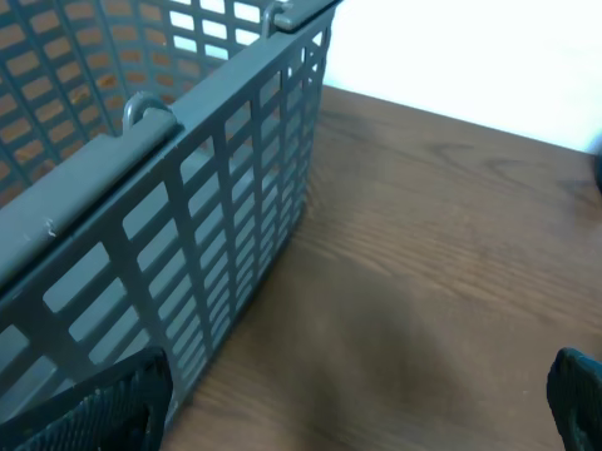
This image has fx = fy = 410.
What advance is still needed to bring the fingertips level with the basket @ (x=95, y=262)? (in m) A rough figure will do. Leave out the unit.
0.06
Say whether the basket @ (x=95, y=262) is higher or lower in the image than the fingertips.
higher
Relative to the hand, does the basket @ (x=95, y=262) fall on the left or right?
left
